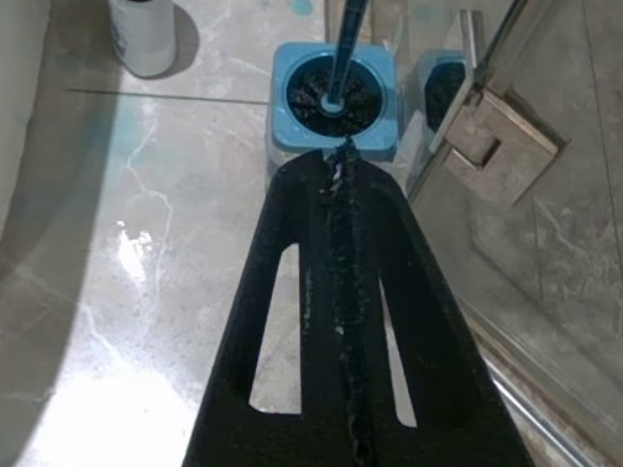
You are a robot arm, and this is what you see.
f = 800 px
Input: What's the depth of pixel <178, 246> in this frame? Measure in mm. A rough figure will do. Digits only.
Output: 754
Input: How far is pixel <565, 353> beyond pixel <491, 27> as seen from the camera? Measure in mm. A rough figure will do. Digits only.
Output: 230
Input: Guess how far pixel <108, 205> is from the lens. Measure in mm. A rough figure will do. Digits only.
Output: 762
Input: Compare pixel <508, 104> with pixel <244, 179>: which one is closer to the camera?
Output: pixel <508, 104>
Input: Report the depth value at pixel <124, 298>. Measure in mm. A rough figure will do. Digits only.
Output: 728
